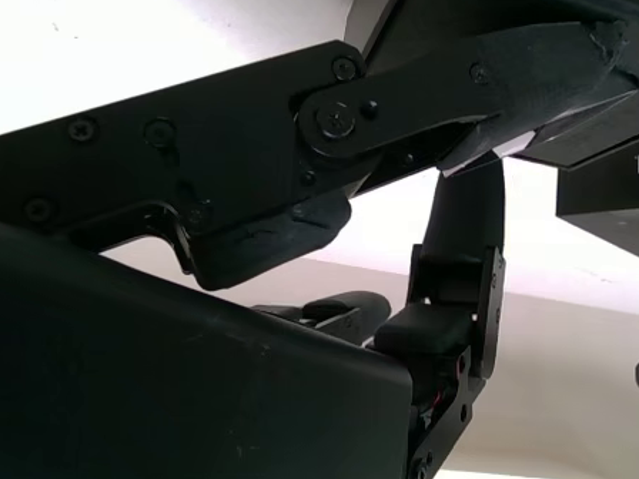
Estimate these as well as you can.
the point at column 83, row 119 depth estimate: 73 mm
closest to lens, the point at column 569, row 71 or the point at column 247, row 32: the point at column 569, row 71
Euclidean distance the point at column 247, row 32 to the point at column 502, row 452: 849 mm
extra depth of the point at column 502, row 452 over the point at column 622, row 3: 778 mm
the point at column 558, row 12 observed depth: 99 mm
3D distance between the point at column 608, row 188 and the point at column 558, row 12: 145 mm
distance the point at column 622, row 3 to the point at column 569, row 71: 20 mm
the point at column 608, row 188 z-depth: 221 mm
